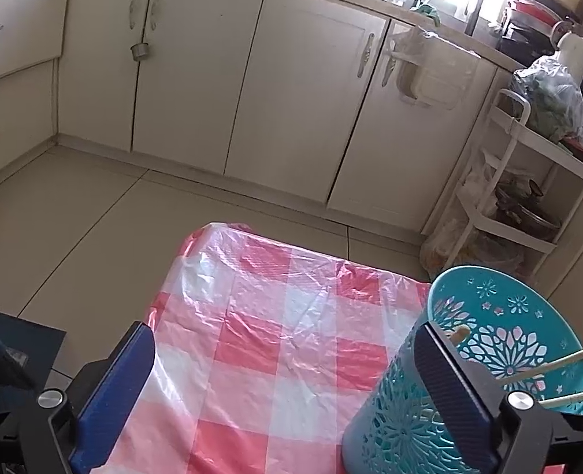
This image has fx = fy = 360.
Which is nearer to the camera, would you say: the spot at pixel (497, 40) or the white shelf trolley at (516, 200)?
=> The white shelf trolley at (516, 200) is the nearer one.
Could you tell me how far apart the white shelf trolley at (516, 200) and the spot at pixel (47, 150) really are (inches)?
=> 67.4 in or so.
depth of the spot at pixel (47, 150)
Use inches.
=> Close to 45.7 in.
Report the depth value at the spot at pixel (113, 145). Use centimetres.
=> Looks like 118.7 cm.
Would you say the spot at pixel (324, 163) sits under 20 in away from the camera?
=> No
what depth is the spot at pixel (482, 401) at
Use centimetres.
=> About 6.9 cm.
